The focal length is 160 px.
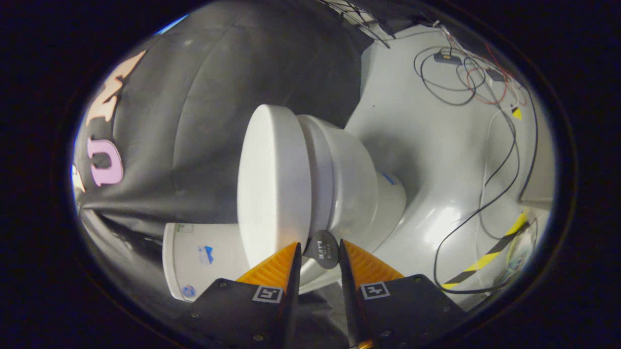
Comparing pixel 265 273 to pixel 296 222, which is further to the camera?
pixel 296 222

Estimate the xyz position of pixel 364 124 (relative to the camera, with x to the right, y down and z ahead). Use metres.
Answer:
(0.203, -0.223, 0.586)

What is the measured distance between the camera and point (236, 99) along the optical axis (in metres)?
0.487

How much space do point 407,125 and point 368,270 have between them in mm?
477

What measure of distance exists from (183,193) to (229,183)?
254 millimetres

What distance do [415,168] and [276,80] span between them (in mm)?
555

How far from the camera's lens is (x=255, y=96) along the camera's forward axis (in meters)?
0.508

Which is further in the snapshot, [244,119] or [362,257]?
[244,119]

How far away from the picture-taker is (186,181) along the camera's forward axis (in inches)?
23.16

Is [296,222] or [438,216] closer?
[296,222]

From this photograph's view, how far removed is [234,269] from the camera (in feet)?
1.181

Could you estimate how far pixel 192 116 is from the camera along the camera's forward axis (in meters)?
0.455

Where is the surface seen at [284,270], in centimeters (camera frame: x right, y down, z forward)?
(-1.8, 7.2, 9.0)

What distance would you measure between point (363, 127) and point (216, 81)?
0.581 metres

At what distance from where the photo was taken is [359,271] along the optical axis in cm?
8.2

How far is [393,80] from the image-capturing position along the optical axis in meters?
0.472

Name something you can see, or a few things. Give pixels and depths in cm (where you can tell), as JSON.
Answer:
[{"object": "tank", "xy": [203, 260], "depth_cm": 33.9}, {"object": "seat", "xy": [319, 175]}]

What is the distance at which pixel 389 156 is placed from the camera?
0.453 m
